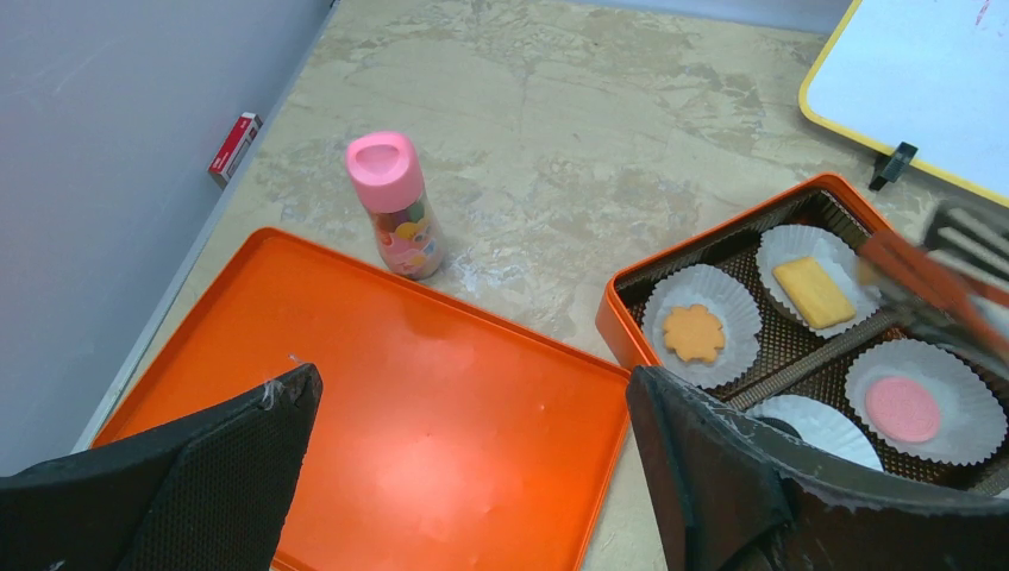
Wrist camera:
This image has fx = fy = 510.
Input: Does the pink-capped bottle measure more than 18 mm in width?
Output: yes
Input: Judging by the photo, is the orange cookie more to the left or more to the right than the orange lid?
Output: right
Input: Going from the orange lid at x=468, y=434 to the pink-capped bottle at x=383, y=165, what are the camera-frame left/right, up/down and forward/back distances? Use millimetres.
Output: left by 45 mm, up by 170 mm, back by 50 mm
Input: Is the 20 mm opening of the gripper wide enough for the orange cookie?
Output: no
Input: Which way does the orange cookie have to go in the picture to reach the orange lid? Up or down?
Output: down
